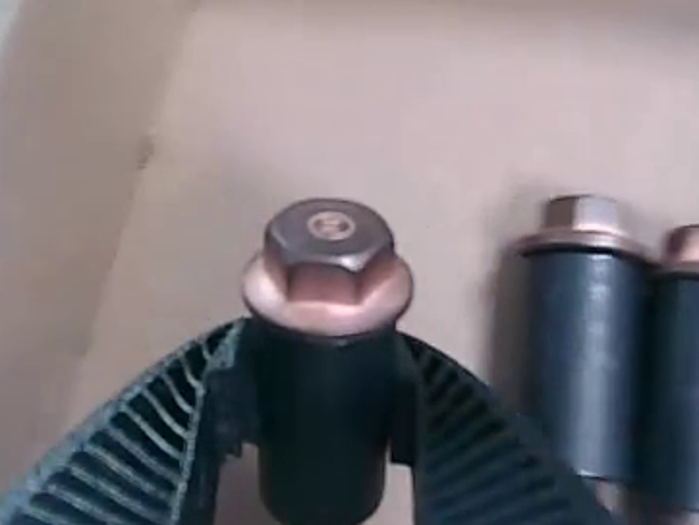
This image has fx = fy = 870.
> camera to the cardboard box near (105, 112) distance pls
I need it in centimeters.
17 centimeters or so.
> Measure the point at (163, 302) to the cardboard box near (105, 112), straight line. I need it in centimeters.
Straight line: 4 centimeters.
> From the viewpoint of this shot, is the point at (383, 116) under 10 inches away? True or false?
true
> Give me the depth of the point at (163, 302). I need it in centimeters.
17 centimeters.
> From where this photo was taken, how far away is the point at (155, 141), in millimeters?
The depth is 184 millimeters.
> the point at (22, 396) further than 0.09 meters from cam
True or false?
true
